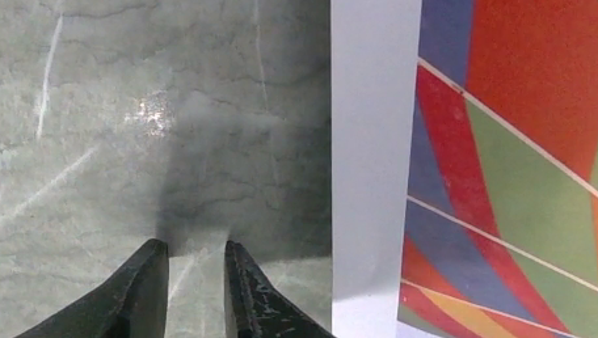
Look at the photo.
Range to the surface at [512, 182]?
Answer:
13.0 cm
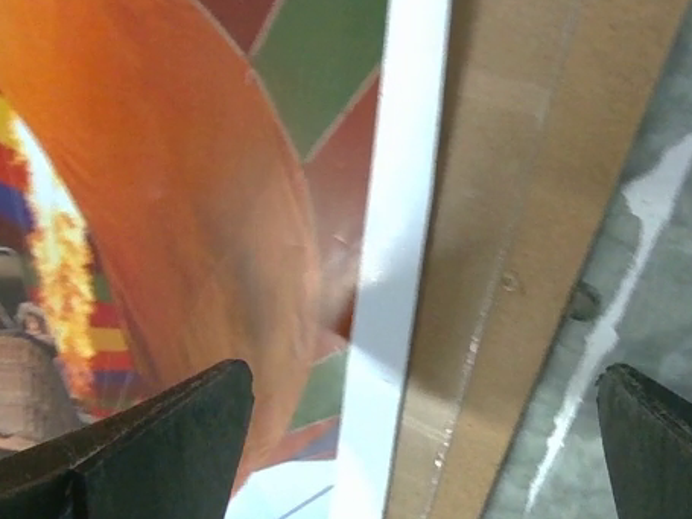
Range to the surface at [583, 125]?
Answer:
13.0 cm
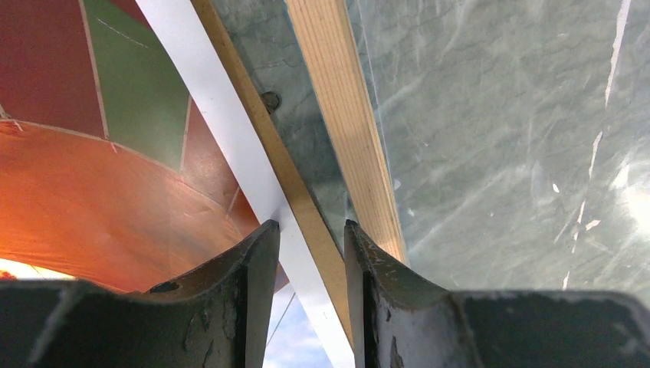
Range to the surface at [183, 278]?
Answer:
8.1 cm
